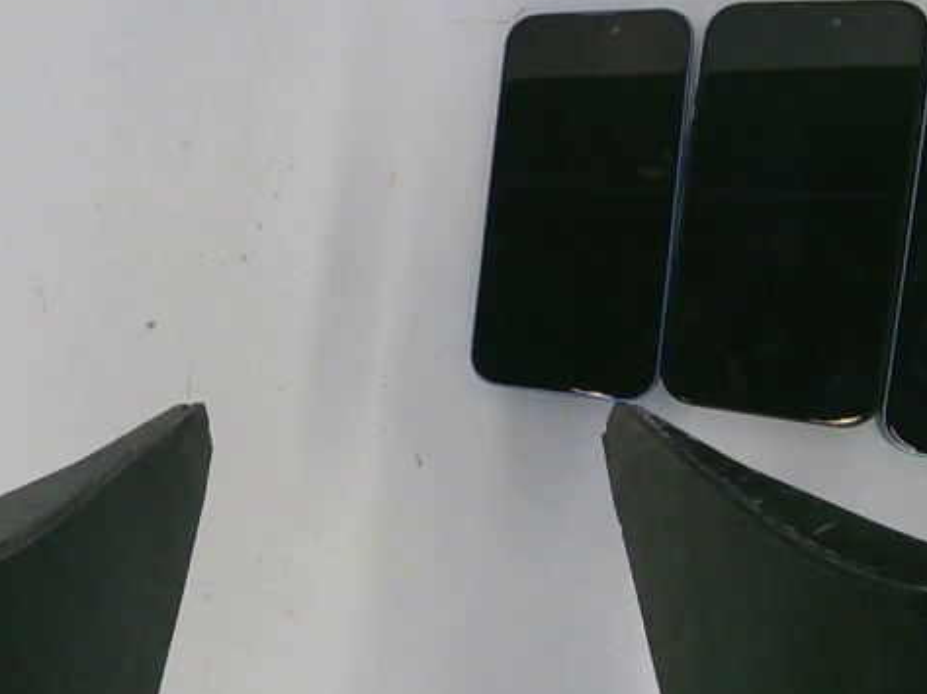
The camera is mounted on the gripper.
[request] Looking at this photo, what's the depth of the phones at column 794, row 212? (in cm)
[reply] 26.4 cm
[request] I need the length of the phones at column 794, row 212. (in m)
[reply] 0.146 m
